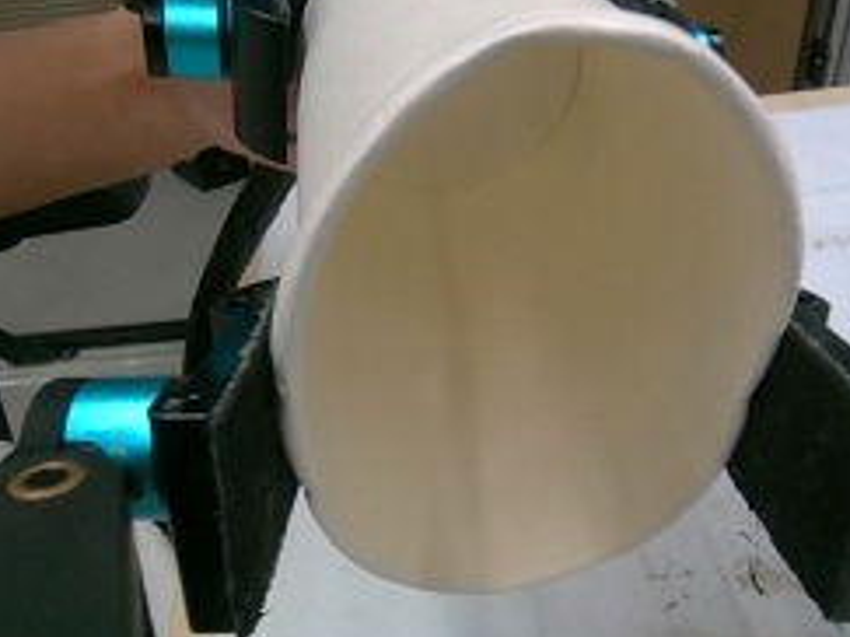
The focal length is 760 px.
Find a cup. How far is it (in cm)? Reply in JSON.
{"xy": [533, 306], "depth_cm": 14.8}
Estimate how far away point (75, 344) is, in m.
1.66
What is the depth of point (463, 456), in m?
0.13
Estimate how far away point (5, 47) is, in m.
0.31
